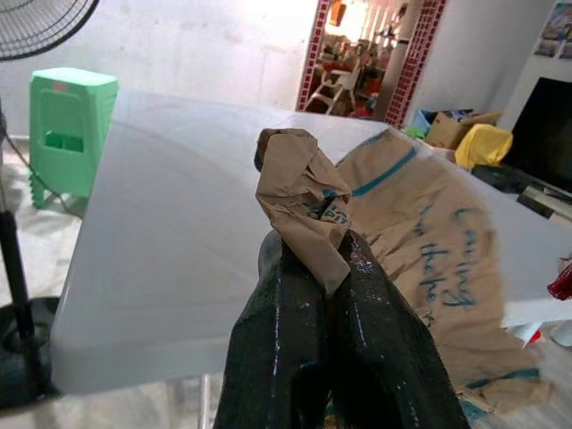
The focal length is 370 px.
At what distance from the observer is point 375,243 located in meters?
0.116

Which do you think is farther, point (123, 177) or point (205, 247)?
point (123, 177)

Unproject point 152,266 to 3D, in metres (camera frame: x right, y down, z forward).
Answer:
(-0.120, 0.046, 0.321)

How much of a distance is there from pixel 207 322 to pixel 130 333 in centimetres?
5.5

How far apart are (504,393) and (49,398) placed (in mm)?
1091

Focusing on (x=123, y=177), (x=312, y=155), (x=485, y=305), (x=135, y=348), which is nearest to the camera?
(x=312, y=155)

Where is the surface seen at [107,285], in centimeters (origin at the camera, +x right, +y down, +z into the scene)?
(-14.5, 5.7, 29.0)

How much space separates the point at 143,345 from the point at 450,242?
0.215 meters

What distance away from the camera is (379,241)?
0.384 ft

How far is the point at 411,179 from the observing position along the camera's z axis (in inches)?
5.19

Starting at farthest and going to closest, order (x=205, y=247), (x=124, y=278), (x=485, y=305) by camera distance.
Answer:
(x=205, y=247), (x=124, y=278), (x=485, y=305)

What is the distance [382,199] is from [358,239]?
5.4 cm

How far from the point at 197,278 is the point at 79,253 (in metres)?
0.106

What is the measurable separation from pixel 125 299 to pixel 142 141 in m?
0.367

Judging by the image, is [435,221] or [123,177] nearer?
[435,221]

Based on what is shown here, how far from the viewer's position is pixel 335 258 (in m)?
0.068

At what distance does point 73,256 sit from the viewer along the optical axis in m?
0.315

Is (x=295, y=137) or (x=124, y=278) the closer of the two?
(x=295, y=137)

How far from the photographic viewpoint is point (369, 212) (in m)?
0.124

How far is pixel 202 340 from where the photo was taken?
260 mm

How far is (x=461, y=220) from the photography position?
0.125 m

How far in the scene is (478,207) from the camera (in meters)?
0.126

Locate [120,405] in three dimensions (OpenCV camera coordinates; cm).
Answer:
(-42.1, 47.8, 90.6)
